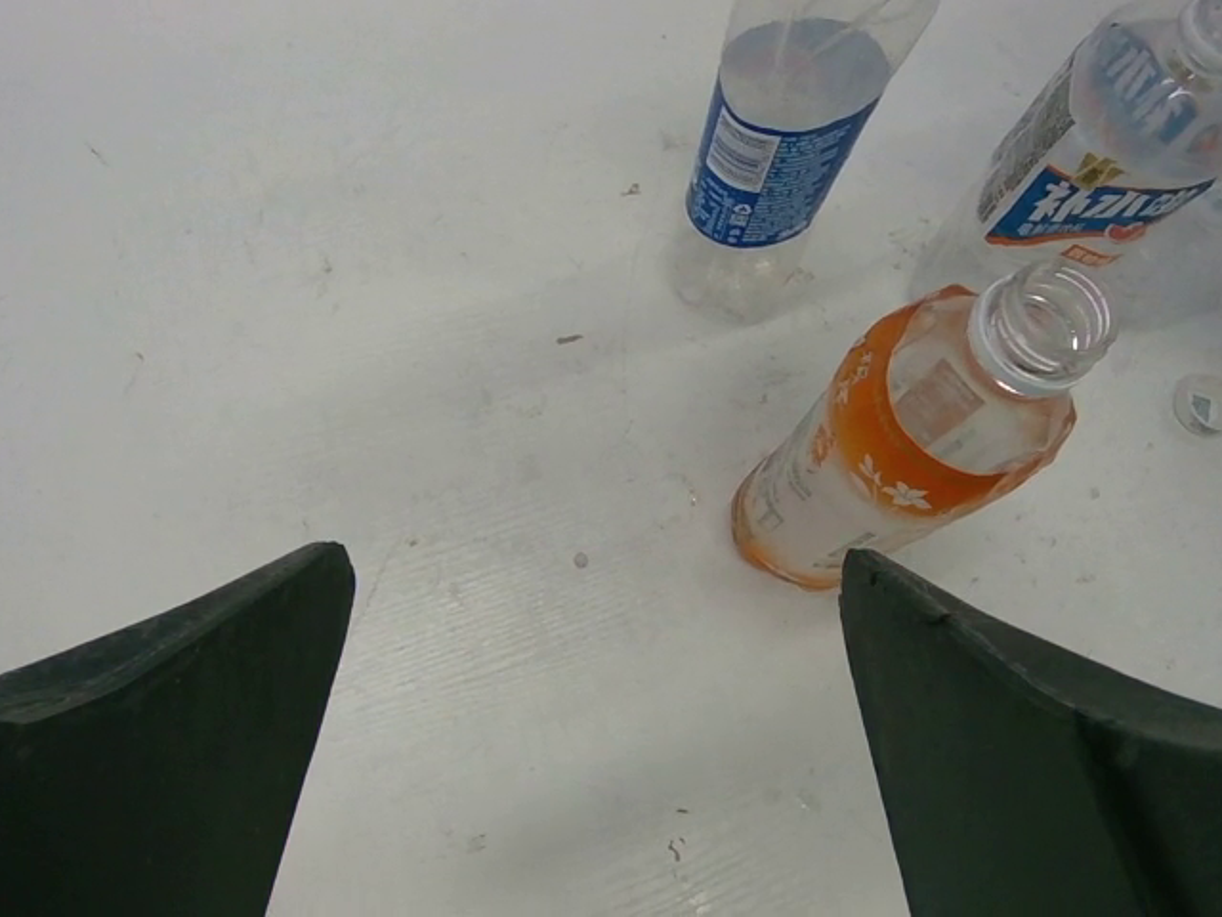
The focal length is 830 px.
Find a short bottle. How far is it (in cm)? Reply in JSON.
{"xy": [938, 421], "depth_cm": 21.0}
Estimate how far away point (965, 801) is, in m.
0.10
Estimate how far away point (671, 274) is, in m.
0.42
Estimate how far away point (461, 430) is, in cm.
39.0
